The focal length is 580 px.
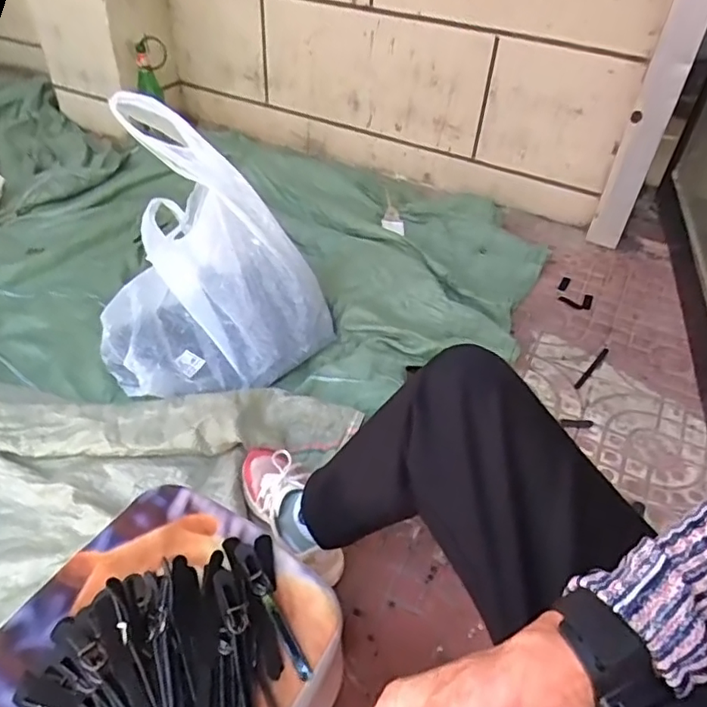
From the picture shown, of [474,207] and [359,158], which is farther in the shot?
[359,158]

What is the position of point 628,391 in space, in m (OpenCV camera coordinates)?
(0.537, 0.075, 1.126)

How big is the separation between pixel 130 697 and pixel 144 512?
183mm

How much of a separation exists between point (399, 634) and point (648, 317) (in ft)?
3.068

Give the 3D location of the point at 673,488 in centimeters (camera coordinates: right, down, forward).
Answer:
(53.2, 22.5, 95.9)

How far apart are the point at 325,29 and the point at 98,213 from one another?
29.37 inches

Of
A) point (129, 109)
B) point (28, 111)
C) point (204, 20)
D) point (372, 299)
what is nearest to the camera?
point (129, 109)

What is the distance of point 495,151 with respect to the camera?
154.8 cm

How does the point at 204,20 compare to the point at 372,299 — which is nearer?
the point at 372,299

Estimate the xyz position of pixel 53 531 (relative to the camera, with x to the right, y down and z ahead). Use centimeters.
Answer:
(-44.9, 26.6, 86.4)

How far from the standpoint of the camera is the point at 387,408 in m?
0.583

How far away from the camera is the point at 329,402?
1013 mm

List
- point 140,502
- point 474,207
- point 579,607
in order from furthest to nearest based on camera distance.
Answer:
point 474,207 → point 140,502 → point 579,607

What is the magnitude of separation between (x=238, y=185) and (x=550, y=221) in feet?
3.170

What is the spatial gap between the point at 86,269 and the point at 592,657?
4.313 ft

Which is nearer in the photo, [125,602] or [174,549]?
[125,602]

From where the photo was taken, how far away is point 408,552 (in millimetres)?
863

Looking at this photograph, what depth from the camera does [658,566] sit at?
0.318 metres

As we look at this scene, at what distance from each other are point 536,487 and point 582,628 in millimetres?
174

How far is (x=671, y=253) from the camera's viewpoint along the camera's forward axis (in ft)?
4.914

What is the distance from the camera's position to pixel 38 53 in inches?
83.22

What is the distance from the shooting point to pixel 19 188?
1.578 metres

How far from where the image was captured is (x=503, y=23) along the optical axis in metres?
1.493
